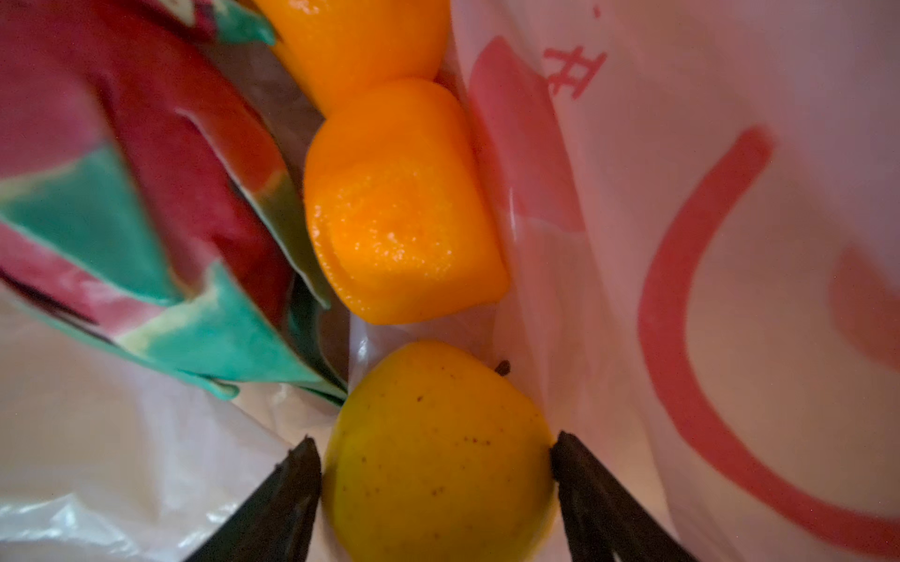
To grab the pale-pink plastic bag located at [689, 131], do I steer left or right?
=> right
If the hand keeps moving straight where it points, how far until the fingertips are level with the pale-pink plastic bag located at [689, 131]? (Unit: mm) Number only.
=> 88
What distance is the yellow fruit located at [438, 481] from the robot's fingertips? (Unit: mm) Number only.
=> 15
